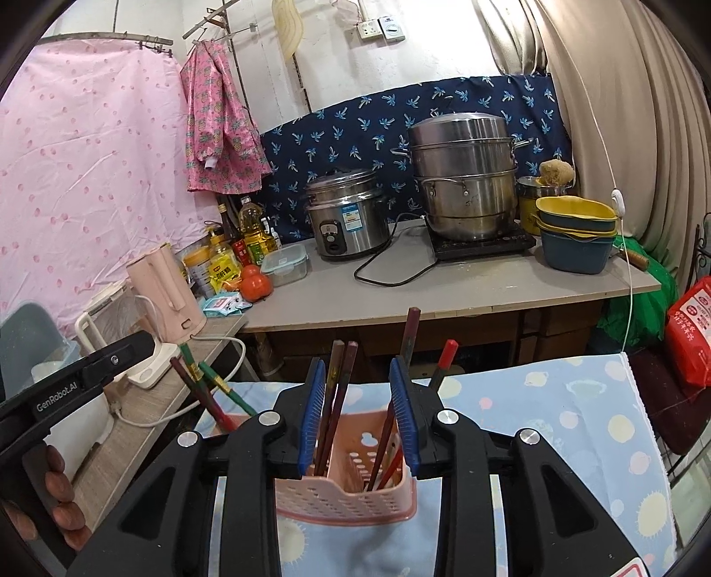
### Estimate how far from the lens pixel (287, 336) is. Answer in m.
Roughly 0.792 meters.

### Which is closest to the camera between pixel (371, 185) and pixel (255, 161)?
Pixel (371, 185).

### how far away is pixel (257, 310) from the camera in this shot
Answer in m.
Roughly 0.703 meters.

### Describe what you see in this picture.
A two-jawed gripper is held over a pink plastic basket of chopsticks on a table, with a counter behind it holding metal pots, bottles and other kitchen items.

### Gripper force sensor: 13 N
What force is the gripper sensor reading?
13 N

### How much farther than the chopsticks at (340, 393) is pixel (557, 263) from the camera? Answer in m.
Roughly 0.309 meters.

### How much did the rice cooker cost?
Can't tell from the photo.

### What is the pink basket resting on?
It is on a table with a light blue, dotted cover.

